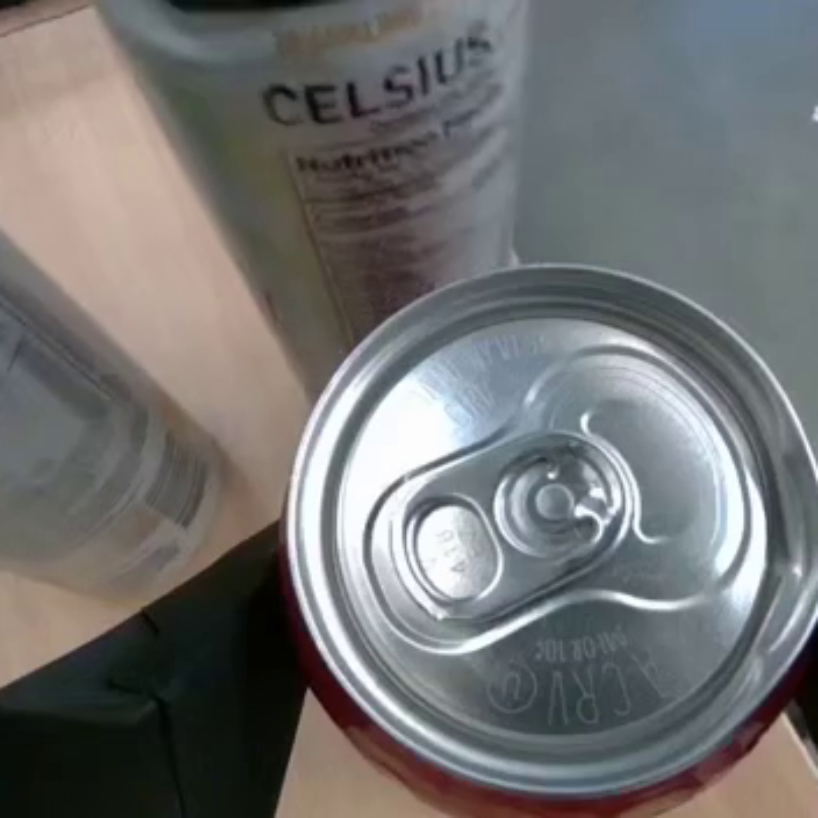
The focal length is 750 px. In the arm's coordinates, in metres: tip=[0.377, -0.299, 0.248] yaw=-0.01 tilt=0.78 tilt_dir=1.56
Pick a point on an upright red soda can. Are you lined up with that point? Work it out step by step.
Upright red soda can: pixel (554, 547)
Going straight down, the gripper lands at: (558, 545)
Gap right in the image: about -0.004 m
Gap up in the image: about -0.007 m
Image right, in the arm's axes = (cos(yaw), sin(yaw)) = (cos(-0.01), sin(-0.01)) = (1.000, -0.010)
Image up, in the arm's axes = (-sin(yaw), cos(yaw)) = (0.010, 1.000)
Move = gap right * image right + gap up * image up = -0.004 * (1.000, -0.010) + (-0.007) * (0.010, 1.000) = (-0.004, -0.007) m
Goal = tip + move = (0.377, -0.299) + (-0.004, -0.007) = (0.373, -0.306) m
Distance to move = sqrt((-0.004)^2 + (-0.007)^2) = 0.008 m
Lined up (within 0.02 m)? 0.008 < 0.02, so yes
